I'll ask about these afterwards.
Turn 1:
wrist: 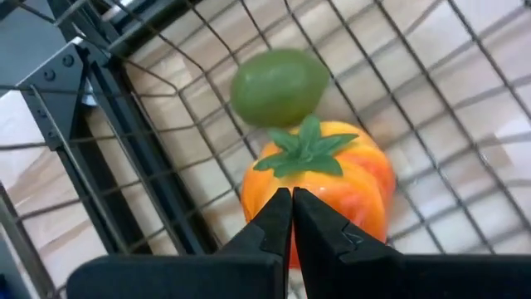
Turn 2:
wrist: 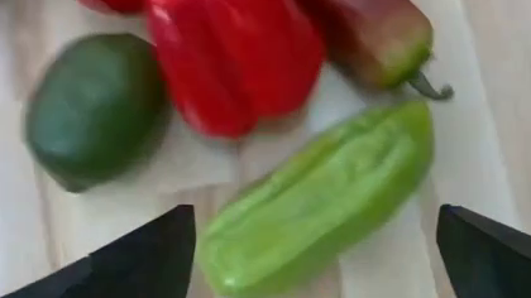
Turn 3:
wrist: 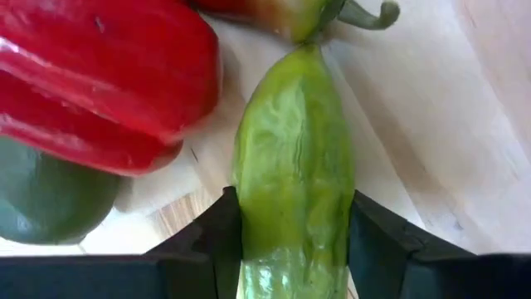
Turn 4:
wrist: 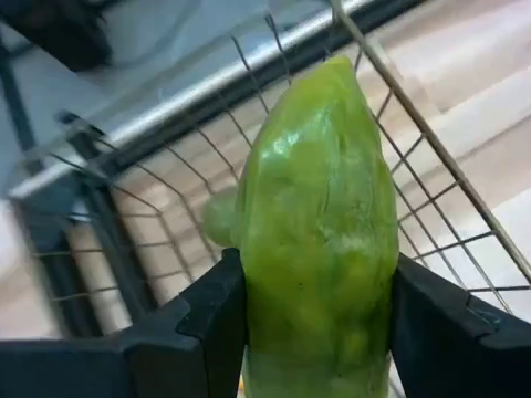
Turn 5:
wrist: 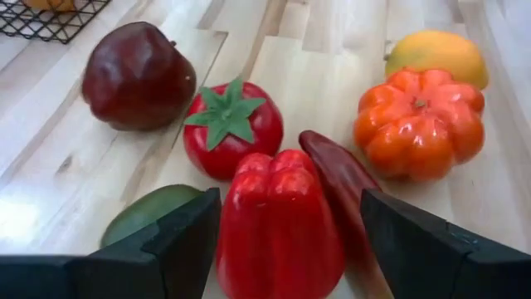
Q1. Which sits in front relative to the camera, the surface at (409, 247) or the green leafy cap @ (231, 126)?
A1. surface at (409, 247)

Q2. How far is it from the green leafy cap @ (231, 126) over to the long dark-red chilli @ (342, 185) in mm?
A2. 77

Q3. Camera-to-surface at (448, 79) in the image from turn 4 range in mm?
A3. 297

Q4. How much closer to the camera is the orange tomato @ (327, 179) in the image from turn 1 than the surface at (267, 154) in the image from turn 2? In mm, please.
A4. 93

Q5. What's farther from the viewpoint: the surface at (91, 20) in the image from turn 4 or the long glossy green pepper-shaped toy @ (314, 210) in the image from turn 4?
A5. surface at (91, 20) in the image from turn 4

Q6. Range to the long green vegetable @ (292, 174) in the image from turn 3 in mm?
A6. 83

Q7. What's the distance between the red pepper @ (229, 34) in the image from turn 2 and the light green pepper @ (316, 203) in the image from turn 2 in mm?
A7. 72

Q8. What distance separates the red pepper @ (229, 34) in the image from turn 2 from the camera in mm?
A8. 148

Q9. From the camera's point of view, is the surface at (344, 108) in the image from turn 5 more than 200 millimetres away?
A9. Yep.

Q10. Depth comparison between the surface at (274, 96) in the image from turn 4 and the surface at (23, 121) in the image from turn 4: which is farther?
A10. surface at (23, 121) in the image from turn 4

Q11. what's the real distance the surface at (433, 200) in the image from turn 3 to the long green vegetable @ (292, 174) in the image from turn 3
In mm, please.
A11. 77

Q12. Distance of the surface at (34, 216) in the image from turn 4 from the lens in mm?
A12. 313

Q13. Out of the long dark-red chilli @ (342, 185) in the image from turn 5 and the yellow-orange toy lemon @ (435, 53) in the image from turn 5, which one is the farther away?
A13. yellow-orange toy lemon

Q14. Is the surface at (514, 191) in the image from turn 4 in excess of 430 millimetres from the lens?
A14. Nope.

